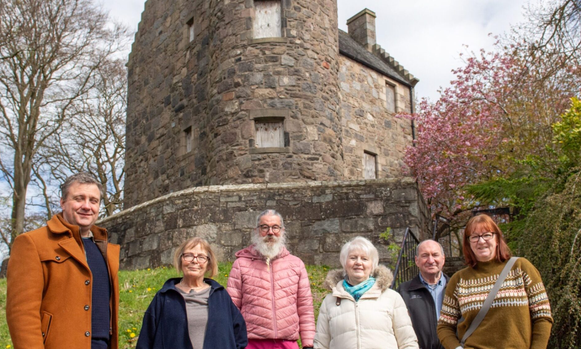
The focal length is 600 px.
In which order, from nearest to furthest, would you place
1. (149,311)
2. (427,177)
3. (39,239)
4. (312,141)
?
(39,239) → (149,311) → (312,141) → (427,177)

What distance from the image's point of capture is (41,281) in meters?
3.01

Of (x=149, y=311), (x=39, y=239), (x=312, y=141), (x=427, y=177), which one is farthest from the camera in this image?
(x=427, y=177)

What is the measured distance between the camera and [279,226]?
4478 mm

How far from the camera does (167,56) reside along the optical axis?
16538mm

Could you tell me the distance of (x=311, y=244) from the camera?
32.3ft

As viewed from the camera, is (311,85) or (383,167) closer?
(311,85)

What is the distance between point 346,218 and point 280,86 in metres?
3.80

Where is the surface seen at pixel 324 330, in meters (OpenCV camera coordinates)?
(0.21, 0.97, 3.75)

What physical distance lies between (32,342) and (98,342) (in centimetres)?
40

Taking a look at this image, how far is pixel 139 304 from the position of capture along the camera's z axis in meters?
7.45

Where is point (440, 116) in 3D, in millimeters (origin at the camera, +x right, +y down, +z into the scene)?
(4422, -1722, 17634)

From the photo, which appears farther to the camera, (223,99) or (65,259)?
(223,99)

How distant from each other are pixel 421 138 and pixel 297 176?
6997mm

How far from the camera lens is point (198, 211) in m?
9.76

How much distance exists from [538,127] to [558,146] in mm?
1970

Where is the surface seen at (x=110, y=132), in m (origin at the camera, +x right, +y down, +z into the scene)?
(-7.14, -1.68, 23.85)

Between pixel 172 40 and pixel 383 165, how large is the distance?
6.97 metres

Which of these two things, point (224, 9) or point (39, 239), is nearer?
point (39, 239)

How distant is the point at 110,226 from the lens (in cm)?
1190

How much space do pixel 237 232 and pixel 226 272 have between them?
1031mm

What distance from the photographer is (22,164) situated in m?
18.3

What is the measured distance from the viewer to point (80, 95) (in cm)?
2065
